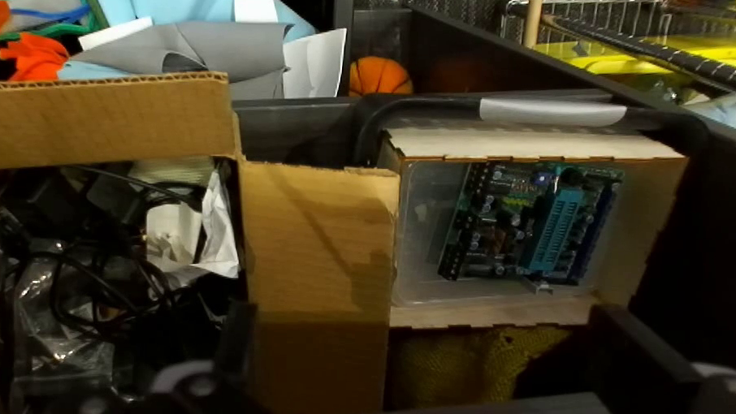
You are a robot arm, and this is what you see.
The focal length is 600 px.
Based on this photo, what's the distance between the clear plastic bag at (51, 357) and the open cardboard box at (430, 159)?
30.3 centimetres
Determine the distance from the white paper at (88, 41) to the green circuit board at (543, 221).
49.6 centimetres
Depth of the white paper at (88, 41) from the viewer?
63.3 centimetres
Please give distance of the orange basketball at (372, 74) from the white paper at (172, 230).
66.5 centimetres
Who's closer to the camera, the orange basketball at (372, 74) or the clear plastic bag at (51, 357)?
The clear plastic bag
